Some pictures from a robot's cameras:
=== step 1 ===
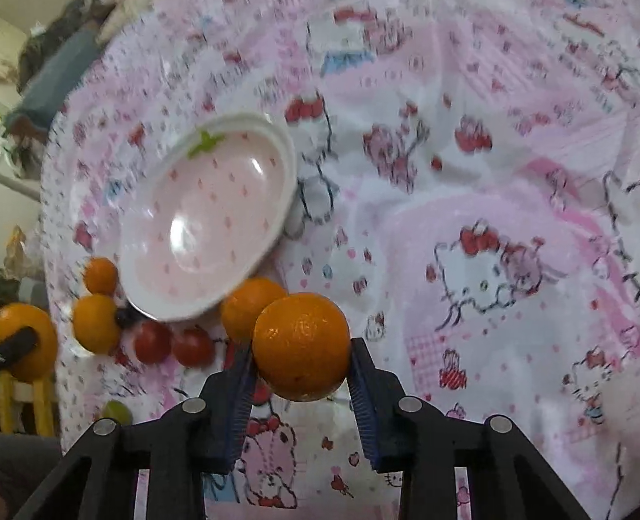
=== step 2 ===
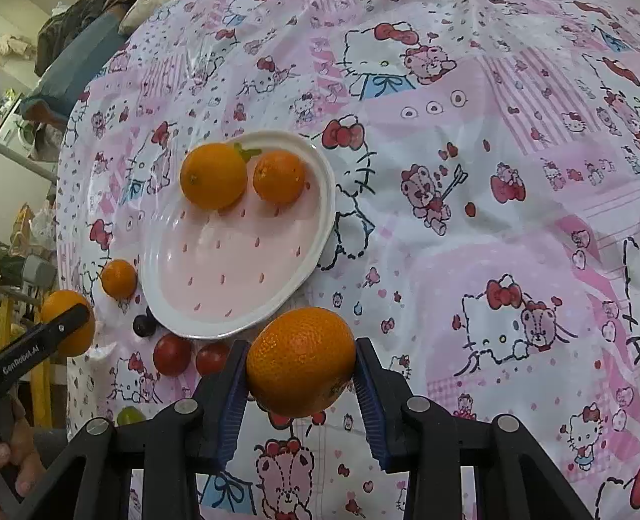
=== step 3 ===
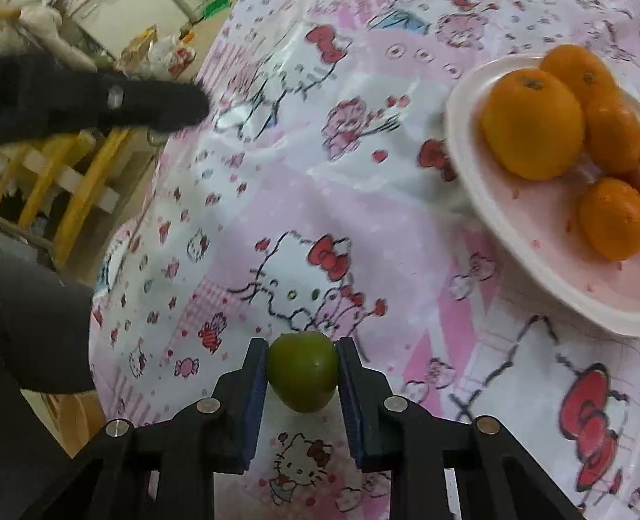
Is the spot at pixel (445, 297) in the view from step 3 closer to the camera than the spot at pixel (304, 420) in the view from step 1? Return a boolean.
True
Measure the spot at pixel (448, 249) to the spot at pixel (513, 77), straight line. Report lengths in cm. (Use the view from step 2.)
17.0 centimeters
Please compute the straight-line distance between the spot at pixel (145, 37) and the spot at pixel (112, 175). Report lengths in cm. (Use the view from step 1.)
40.4 centimeters
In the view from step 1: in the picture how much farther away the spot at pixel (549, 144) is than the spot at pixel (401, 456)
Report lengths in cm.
9.5 centimeters
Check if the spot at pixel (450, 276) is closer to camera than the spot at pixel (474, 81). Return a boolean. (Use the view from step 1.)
True
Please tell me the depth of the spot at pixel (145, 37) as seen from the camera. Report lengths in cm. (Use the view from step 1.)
46.4 centimeters
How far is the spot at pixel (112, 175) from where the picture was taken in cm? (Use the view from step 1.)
34.5 centimeters
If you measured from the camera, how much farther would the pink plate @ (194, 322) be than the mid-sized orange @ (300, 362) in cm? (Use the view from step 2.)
13.4 centimeters
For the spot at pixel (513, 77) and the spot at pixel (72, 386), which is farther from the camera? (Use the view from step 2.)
The spot at pixel (72, 386)
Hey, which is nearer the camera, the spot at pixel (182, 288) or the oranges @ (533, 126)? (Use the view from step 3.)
The oranges @ (533, 126)
